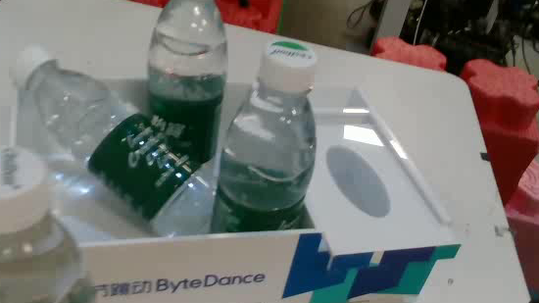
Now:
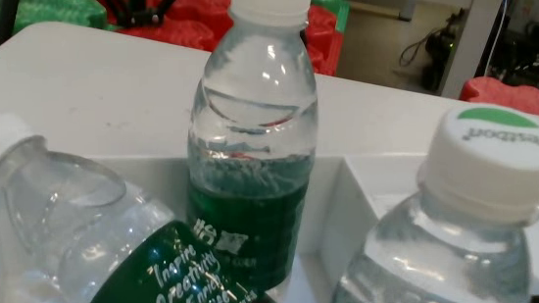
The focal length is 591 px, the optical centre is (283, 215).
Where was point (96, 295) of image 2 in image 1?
[93, 154]
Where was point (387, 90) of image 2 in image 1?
[305, 44]
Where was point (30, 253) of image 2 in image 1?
[51, 131]
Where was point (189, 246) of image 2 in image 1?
[148, 127]
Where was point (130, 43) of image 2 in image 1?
[102, 0]
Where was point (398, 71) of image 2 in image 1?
[346, 32]
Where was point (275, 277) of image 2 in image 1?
[204, 157]
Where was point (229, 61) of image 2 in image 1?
[172, 16]
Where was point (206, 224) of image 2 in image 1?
[159, 117]
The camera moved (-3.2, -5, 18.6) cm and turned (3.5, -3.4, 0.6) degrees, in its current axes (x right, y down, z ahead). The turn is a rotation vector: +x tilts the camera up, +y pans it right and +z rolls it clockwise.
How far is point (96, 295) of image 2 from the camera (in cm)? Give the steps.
Same point in image 1: (93, 154)
Lens distortion: small
Without the rotation = (93, 154) rotated by (-3.5, 3.4, -0.6) degrees = (131, 193)
Shift in y = 193 - 295 = -102 px
Pixels from centre = 193 - 215 = -22 px
Depth = (focal length * move down - pixels from centre * move ahead) / shift = (591 * (-5) - (-22) * 18.6) / (-102) = (-2955 - (-409.2)) / (-102) = -2545.8 / (-102) = 25.0 cm
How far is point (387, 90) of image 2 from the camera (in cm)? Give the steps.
Same point in image 1: (305, 44)
Lens distortion: small
Without the rotation = (305, 44) rotated by (-3.5, 3.4, -0.6) degrees = (338, 82)
Shift in x = 338 - 387 = -49 px
Pixels from centre = 338 - 283 = 55 px
Depth = (focal length * move right - pixels from centre * move ahead) / shift = (591 * (-3.2) - 55 * 18.6) / (-49) = (-1891.2 - 1023) / (-49) = -2914.2 / (-49) = 59.5 cm
